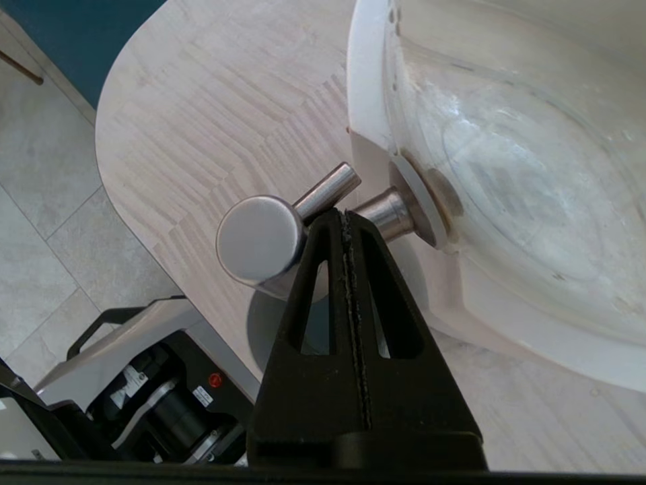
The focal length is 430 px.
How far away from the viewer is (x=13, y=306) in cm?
124.1

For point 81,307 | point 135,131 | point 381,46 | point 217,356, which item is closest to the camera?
point 381,46

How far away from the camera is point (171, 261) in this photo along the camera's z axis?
39.1 centimetres

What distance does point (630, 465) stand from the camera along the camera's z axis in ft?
1.070

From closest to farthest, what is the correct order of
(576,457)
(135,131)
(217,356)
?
(576,457) < (135,131) < (217,356)

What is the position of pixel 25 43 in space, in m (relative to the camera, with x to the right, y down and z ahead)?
(-0.996, -0.665, 1.378)

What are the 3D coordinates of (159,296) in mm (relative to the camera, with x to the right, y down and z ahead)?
(-455, 149, 1173)

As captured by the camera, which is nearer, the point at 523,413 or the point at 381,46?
the point at 381,46

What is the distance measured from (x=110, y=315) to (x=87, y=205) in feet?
1.508

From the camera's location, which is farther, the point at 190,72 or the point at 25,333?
the point at 25,333

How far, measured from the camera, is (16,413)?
43.0 cm

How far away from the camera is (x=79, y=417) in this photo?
0.547 metres

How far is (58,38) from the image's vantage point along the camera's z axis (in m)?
0.757

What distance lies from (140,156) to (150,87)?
7.1 centimetres

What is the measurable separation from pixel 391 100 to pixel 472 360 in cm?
27.2

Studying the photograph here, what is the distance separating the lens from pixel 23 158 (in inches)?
51.64

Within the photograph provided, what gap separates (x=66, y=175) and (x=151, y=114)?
106.3cm

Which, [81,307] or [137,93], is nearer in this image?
[137,93]

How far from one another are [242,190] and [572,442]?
33.5cm

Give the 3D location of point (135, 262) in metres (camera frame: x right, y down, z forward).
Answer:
(-0.535, 0.055, 1.200)

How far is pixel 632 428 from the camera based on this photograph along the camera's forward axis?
1.095 feet

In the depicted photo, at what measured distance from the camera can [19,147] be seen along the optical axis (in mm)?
1319

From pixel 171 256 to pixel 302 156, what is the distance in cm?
15.0
